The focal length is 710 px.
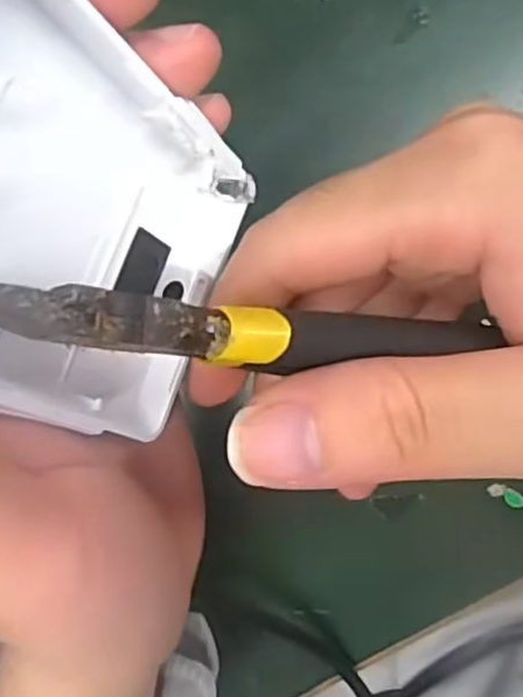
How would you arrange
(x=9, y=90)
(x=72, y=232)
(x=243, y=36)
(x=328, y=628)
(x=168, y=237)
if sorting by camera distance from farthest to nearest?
(x=328, y=628) > (x=243, y=36) > (x=168, y=237) > (x=72, y=232) > (x=9, y=90)

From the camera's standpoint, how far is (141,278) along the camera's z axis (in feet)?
0.506

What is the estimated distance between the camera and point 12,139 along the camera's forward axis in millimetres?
115

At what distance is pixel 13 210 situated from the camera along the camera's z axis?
12.0 centimetres

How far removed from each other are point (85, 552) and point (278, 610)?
0.183 metres

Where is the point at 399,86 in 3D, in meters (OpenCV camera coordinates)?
(0.050, -0.097, 0.259)

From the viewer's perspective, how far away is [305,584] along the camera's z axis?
283 millimetres

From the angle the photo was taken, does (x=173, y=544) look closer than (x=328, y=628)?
Yes

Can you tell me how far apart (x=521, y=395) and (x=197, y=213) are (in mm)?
82

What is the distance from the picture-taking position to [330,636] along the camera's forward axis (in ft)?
0.933

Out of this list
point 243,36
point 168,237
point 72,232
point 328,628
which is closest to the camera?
point 72,232

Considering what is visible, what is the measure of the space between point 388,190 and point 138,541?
0.078 meters

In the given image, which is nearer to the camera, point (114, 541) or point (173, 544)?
point (114, 541)

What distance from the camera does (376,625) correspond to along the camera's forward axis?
0.930 ft

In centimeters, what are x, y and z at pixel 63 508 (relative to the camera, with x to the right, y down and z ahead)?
(-3.2, 2.6, 11.5)

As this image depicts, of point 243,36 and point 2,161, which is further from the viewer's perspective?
point 243,36

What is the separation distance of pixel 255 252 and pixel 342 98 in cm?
14.0

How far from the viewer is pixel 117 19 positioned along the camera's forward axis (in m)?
0.116

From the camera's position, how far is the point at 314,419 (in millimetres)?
119

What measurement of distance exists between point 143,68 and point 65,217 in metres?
0.031

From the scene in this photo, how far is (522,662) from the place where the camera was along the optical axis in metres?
0.348

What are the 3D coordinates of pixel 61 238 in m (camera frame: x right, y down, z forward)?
(-0.039, -0.021, 0.132)

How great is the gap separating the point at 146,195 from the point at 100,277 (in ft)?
0.070
